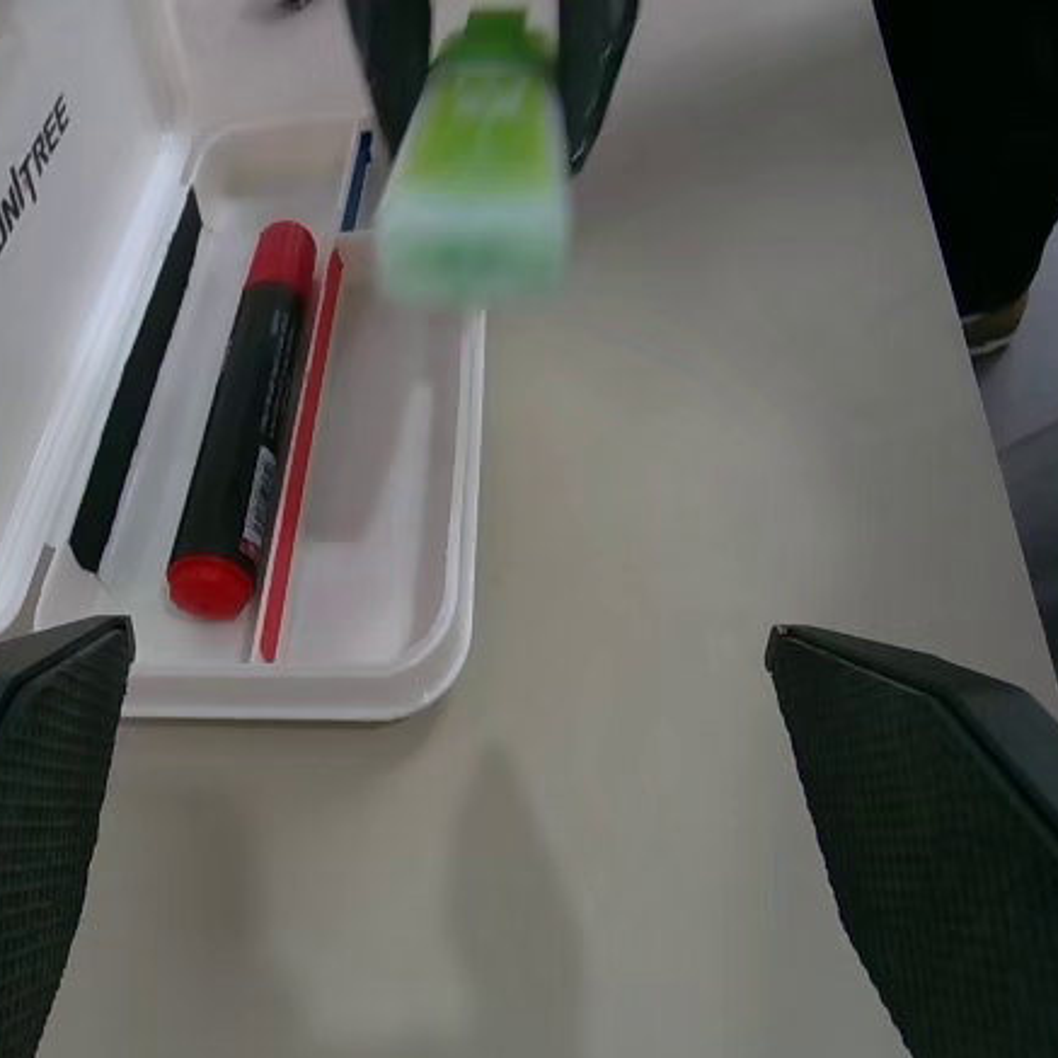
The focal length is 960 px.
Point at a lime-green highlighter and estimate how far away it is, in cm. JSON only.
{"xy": [473, 223], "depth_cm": 11.9}
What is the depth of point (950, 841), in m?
0.071
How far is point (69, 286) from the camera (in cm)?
22.2
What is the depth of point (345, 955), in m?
0.160
